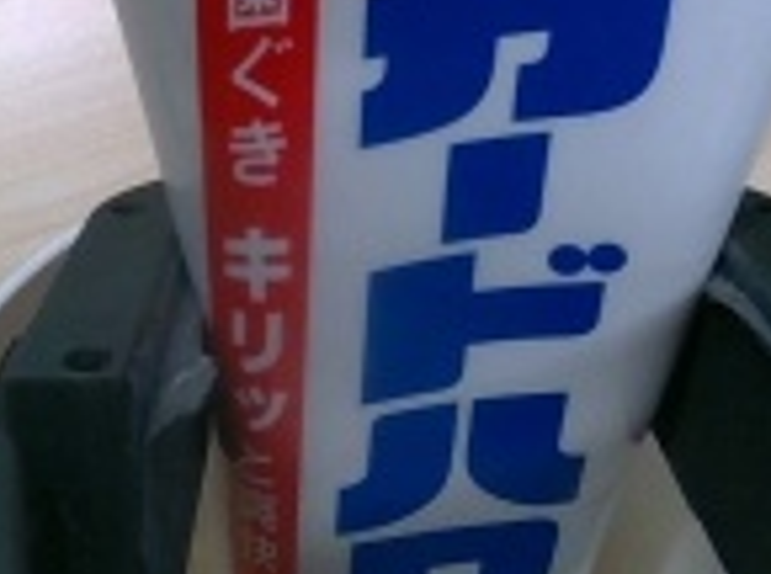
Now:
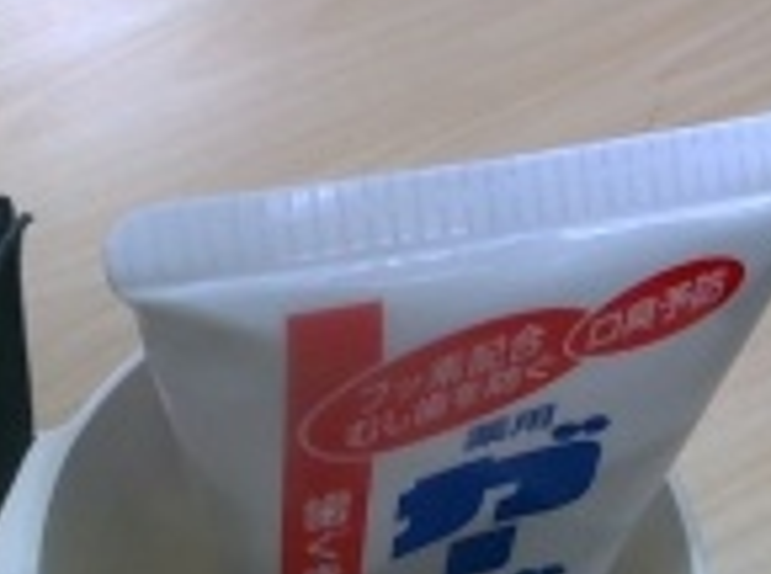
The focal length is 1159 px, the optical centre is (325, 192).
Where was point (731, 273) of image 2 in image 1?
moved
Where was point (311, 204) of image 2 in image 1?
moved
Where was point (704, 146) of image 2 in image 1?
moved
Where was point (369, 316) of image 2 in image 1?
moved
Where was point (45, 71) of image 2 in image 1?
out of view
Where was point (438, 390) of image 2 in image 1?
moved
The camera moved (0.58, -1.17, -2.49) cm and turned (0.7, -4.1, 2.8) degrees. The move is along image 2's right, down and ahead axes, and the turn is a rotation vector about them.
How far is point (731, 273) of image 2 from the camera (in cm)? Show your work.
In image 1: it moved, so can't triangulate
Depth ≈ 9.5 cm
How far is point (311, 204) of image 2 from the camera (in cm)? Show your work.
In image 1: it moved, so can't triangulate
Depth ≈ 8.7 cm
